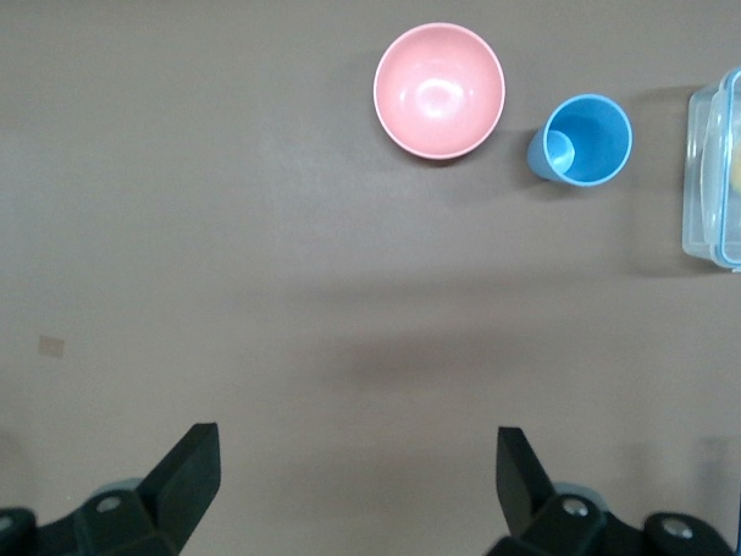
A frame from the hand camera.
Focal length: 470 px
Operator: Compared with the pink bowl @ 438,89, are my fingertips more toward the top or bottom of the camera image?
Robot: bottom
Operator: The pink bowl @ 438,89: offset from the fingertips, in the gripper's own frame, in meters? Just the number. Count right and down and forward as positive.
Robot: (0.064, -0.210, 0.382)
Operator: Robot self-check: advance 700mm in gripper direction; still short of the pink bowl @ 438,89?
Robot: no
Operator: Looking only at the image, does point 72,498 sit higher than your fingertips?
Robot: no
